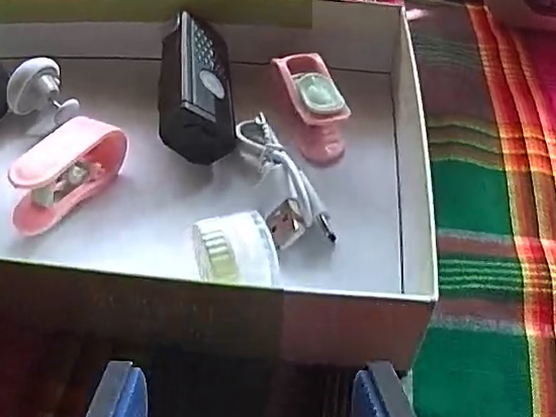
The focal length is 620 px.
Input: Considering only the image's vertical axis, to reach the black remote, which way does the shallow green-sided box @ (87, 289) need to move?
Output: Up.
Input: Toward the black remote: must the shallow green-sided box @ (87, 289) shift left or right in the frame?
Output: Right.
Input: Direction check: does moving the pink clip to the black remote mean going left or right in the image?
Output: Right.
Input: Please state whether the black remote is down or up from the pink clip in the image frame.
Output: Up.
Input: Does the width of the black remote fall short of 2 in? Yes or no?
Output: Yes.
